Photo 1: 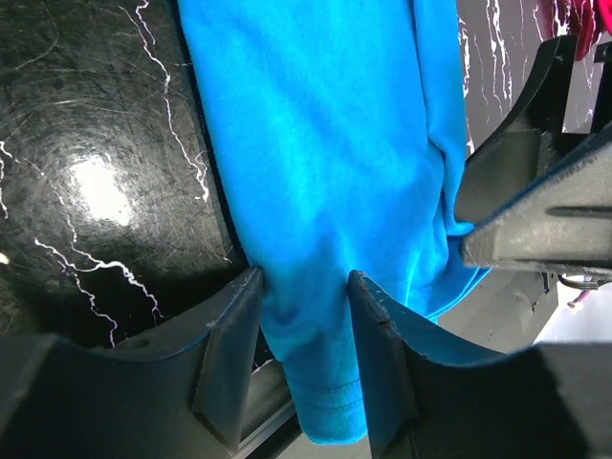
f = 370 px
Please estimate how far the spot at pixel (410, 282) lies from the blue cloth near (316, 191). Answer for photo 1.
0.075 metres
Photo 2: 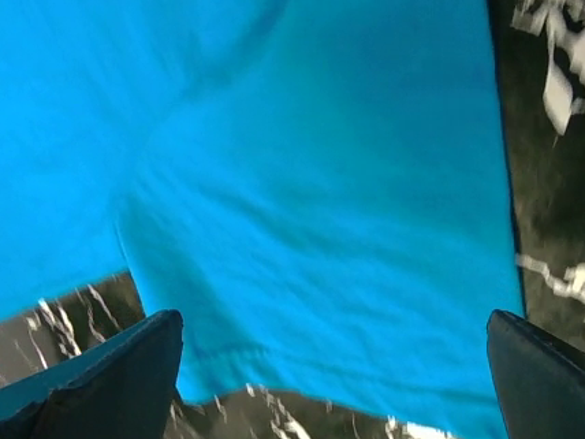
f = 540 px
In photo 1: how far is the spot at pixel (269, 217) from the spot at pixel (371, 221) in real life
0.051 metres
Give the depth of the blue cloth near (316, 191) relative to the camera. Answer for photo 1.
0.153 metres
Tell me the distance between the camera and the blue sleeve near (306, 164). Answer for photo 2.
0.185 metres
